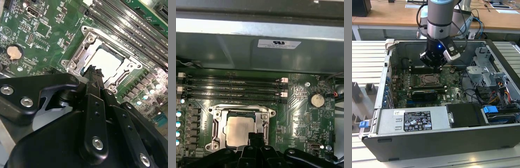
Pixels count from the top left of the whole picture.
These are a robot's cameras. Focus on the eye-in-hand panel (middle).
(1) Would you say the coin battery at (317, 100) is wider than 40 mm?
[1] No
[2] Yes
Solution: [1] No
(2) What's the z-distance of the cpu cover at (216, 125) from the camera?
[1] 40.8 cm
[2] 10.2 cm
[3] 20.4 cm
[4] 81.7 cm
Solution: [3] 20.4 cm
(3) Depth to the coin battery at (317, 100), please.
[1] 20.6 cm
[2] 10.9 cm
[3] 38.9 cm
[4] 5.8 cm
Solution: [1] 20.6 cm
